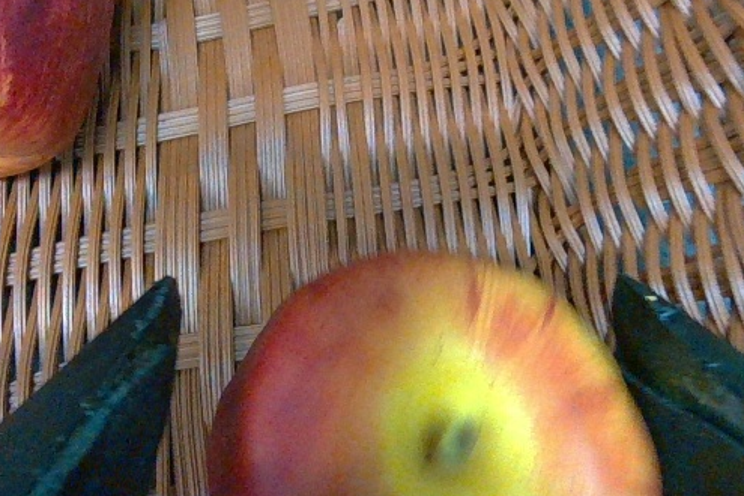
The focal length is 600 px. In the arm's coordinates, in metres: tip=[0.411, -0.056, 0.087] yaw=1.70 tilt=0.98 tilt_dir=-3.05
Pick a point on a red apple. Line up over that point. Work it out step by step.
Red apple: at (417, 384)
Going straight down, the gripper lands at: (384, 286)
Error right in the picture: about 0.002 m
Error up in the picture: about -0.017 m
Picture right, in the arm's axes = (cos(yaw), sin(yaw)) = (cos(1.70), sin(1.70)) = (-0.129, 0.992)
Picture up, in the arm's axes = (-sin(yaw), cos(yaw)) = (-0.992, -0.129)
Move = error right * picture right + error up * picture up = 0.002 * (-0.129, 0.992) + (-0.017) * (-0.992, -0.129) = (0.017, 0.004) m
New position = tip + move = (0.411, -0.056) + (0.017, 0.004) = (0.428, -0.052) m
Length of the move = sqrt(0.017^2 + 0.004^2) = 0.017 m
Lined up already (within 0.02 m)? 0.017 < 0.02, so yes
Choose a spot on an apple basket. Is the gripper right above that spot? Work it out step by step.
Apple basket: at (490, 24)
Going straight down, the gripper lands at: (384, 286)
Error right in the picture: about 0.042 m
Error up in the picture: about 0.092 m
Picture right, in the arm's axes = (cos(yaw), sin(yaw)) = (cos(1.70), sin(1.70)) = (-0.129, 0.992)
Picture up, in the arm's axes = (-sin(yaw), cos(yaw)) = (-0.992, -0.129)
Move = error right * picture right + error up * picture up = 0.042 * (-0.129, 0.992) + 0.092 * (-0.992, -0.129) = (-0.097, 0.030) m
New position = tip + move = (0.411, -0.056) + (-0.097, 0.030) = (0.314, -0.026) m
Length of the move = sqrt((-0.097)^2 + 0.030^2) = 0.102 m
Lined up (within 0.02 m)? 0.102 >= 0.02, so no
